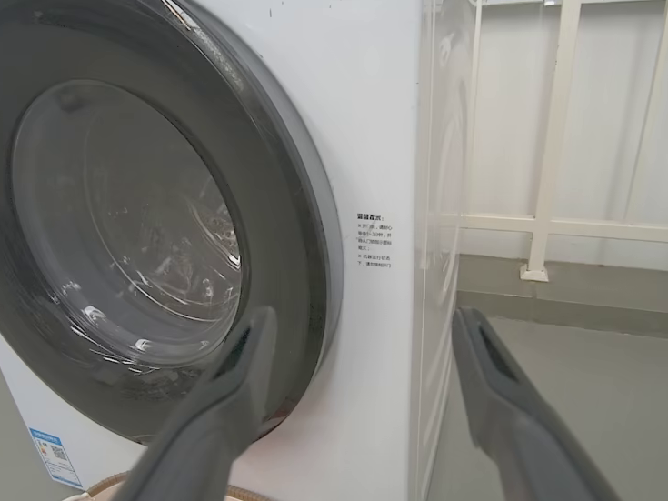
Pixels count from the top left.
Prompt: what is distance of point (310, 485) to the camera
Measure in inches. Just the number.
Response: 18.7

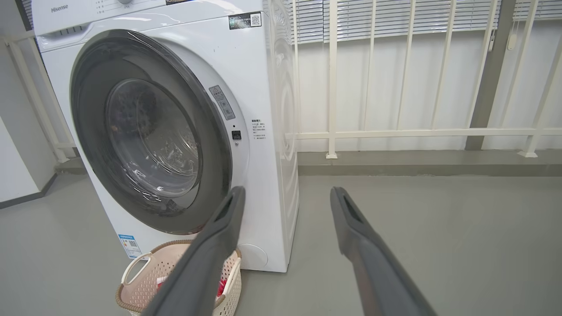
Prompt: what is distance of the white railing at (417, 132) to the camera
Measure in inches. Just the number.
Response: 47.1

